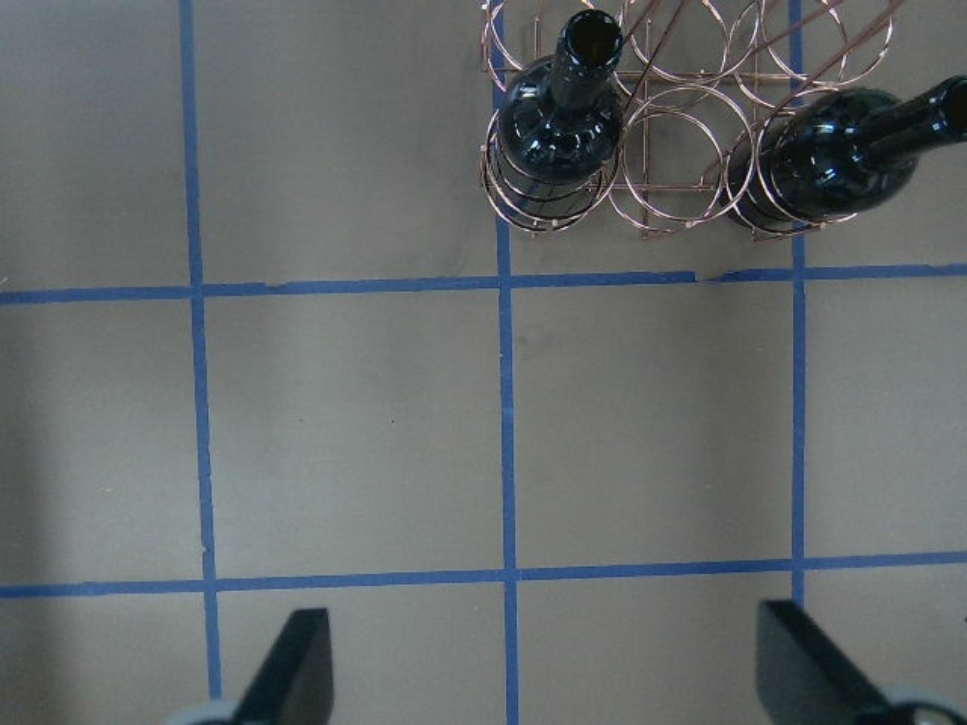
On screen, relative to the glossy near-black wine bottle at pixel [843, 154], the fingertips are lower.
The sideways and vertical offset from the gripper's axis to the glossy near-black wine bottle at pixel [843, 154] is 7 inches right and 6 inches up.
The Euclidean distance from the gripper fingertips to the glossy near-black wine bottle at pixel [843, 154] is 13 inches.
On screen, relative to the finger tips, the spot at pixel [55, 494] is higher.
